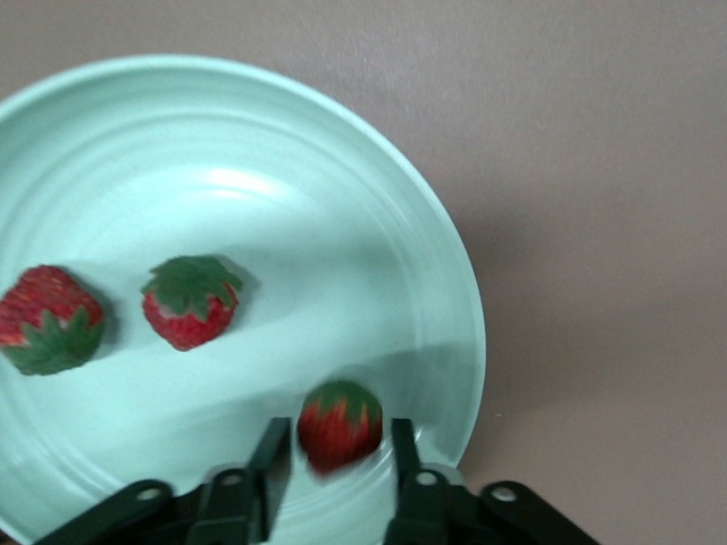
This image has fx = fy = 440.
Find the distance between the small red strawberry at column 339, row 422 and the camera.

about 145 mm

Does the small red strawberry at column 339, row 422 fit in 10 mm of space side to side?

no

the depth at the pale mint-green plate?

about 156 mm

